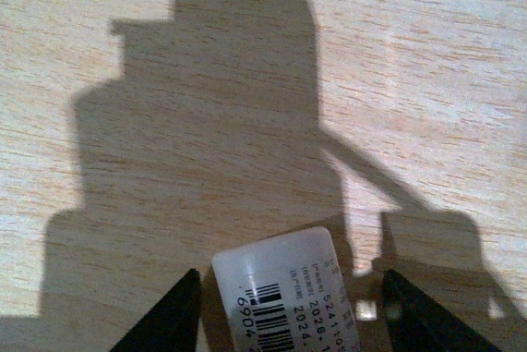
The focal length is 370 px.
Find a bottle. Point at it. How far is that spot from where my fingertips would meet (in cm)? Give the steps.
Where the fingertips would meet: at (288, 283), depth ≈ 10.0 cm
Bottle: at (281, 284), depth ≈ 7.9 cm
Ahead = object depth - fingertip depth = 7.9 - 10.0 = -2.1 cm
Right of the fingertips ≈ -0.3 cm
Down from the fingertips ≈ -0.5 cm
Total distance = √(ahead² + right² + down²) = √((-2.1)² + (-0.3)² + (-0.5)²) = 2.2 cm
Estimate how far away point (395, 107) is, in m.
0.11
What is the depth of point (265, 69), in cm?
11.3
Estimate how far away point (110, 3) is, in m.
0.12
